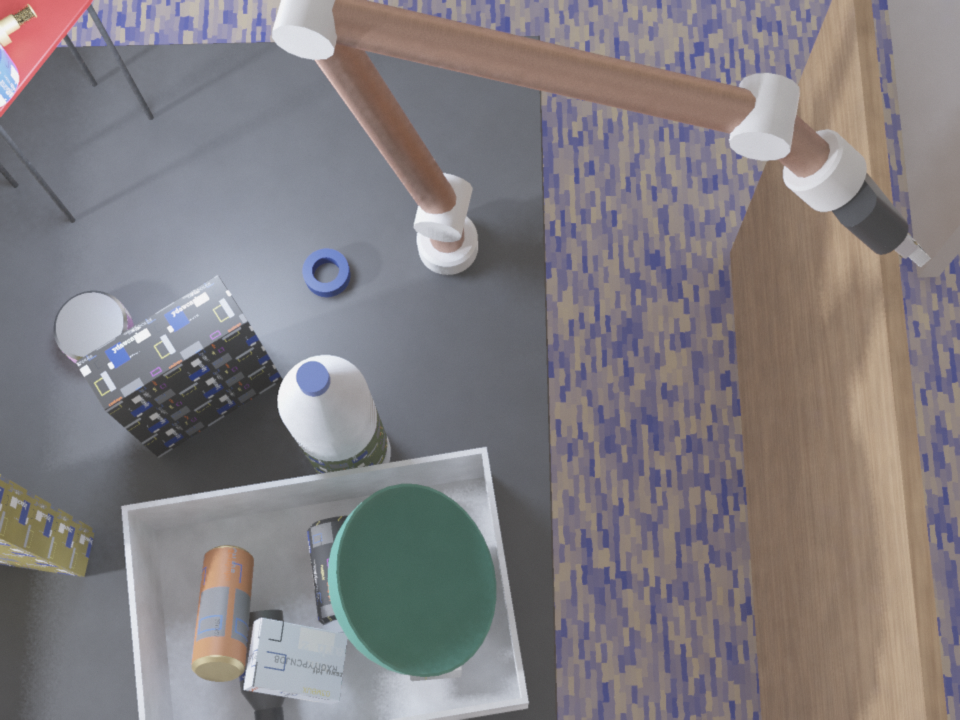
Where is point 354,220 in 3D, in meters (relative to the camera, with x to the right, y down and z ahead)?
(-0.149, -0.165, 1.626)

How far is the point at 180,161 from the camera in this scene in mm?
1654

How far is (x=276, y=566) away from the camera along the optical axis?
150.6 cm

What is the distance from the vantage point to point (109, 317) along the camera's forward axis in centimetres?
156.2

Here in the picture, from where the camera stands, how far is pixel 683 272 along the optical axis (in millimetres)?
2424

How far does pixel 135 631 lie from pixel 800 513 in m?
0.930

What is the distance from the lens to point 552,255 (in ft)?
8.005

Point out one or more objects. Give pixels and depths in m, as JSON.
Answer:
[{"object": "box", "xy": [181, 368], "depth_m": 1.370}]

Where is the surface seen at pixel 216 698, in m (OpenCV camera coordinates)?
(-0.282, 0.362, 1.467)

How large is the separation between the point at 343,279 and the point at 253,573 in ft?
1.144

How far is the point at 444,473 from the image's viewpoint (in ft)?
4.858

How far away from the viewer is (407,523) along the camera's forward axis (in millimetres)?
1404

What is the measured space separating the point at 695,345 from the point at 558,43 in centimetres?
63.5

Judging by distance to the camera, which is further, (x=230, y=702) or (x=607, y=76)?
(x=230, y=702)

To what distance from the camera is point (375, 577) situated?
1.384 meters

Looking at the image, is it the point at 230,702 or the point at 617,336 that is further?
the point at 617,336

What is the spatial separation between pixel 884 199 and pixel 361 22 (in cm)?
50.1
